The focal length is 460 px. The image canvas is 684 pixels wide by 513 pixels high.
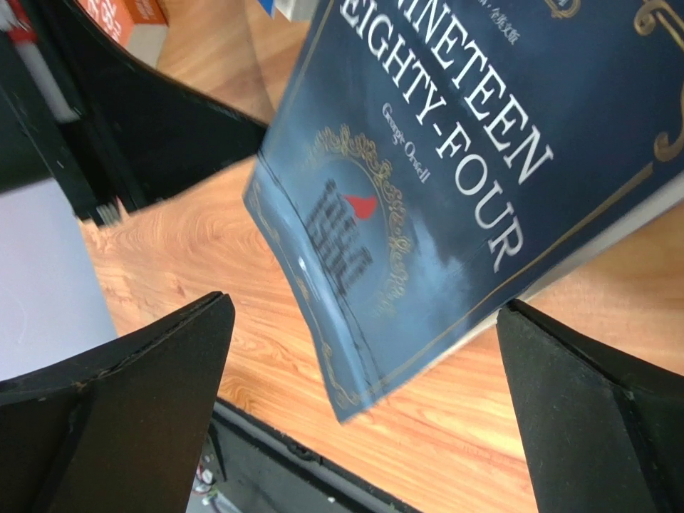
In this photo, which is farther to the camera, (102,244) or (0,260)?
(0,260)

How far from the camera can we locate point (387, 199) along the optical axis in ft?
0.590

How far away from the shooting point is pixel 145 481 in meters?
0.098

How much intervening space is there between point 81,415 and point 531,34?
0.137 meters

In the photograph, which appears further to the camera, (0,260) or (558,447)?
(0,260)

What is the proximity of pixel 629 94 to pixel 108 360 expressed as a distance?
13.2cm

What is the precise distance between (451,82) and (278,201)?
4.85 inches

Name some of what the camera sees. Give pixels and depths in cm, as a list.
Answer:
- slate-blue book [469, 159]: 14.6 cm

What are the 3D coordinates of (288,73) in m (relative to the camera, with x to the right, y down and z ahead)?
(-0.028, -0.095, 0.238)

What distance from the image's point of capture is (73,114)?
0.605 feet

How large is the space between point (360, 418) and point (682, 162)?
0.778 feet

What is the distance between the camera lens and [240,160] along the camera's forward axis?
248 mm

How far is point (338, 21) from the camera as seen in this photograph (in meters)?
0.178

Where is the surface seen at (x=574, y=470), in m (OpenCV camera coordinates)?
(0.048, 0.044, 0.092)

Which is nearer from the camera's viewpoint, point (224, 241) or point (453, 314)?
point (453, 314)

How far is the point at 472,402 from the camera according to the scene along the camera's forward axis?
0.702ft

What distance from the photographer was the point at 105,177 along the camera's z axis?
0.206 meters

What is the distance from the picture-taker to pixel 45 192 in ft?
2.407
